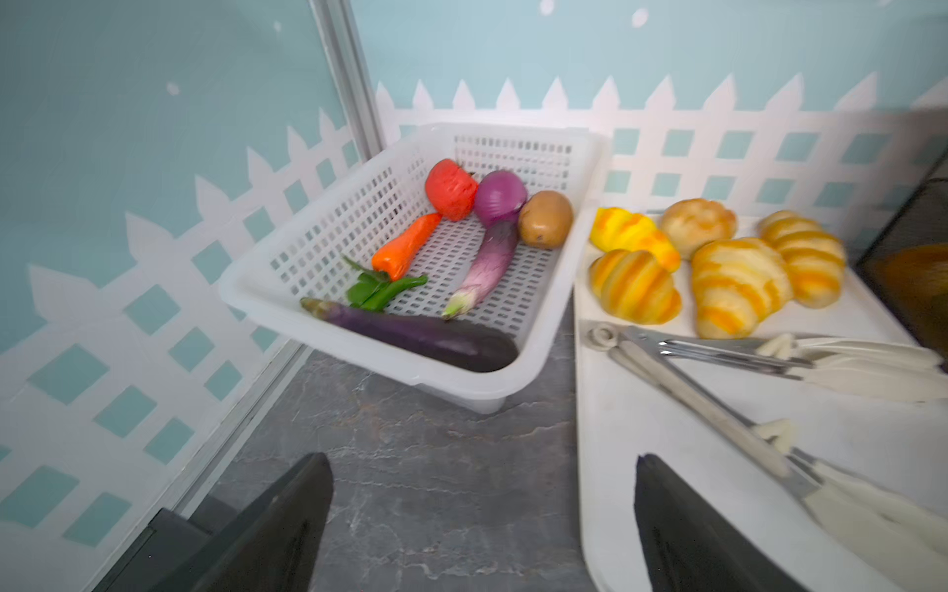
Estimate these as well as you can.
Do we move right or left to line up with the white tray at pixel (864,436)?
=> Right
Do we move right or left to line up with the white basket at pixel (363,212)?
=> Left
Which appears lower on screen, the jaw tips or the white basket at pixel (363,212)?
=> The jaw tips
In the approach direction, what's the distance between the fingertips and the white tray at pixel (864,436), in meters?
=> 0.099 m
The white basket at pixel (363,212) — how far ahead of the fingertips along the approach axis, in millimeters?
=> 310 mm
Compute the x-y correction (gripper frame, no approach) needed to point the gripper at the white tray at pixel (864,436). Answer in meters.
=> Right by 0.273 m, down by 0.106 m
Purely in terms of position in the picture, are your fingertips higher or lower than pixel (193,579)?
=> Higher
